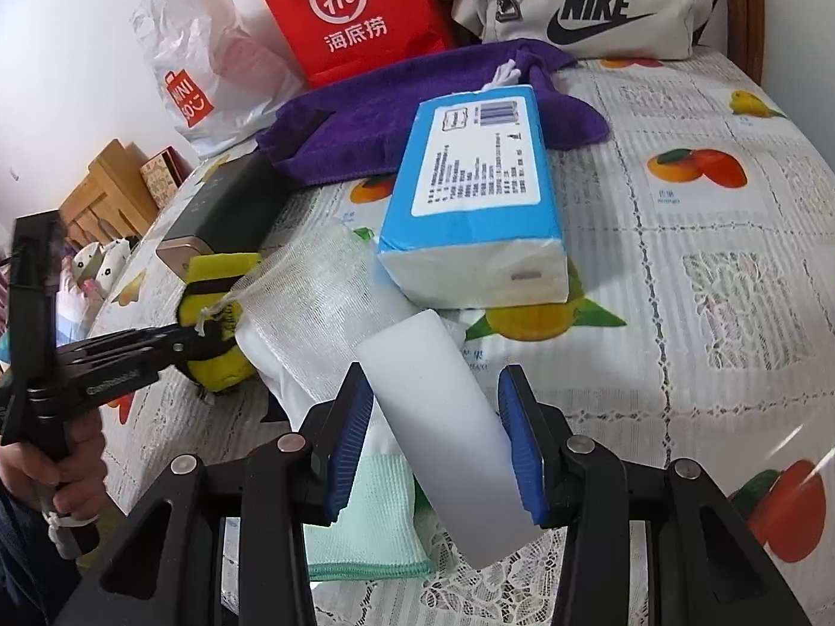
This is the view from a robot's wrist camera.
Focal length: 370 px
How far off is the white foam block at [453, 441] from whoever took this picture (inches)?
3.8

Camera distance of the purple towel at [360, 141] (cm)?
30.0

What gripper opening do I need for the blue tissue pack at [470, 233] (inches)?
3.4

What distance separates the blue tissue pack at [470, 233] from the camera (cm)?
16.6

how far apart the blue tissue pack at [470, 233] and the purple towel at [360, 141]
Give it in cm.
18.5

